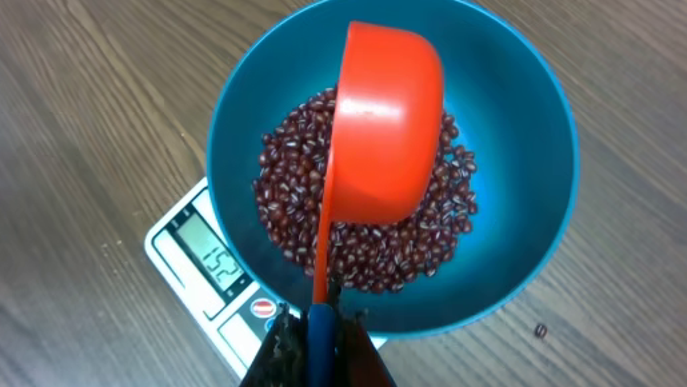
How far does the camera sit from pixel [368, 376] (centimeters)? 6.7cm.
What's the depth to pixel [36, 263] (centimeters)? 29.7cm.
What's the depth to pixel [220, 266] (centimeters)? 27.4cm.
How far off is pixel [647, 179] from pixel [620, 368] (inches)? 4.8in.
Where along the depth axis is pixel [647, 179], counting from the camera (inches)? 11.4in.
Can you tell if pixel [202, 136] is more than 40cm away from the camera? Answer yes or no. No.
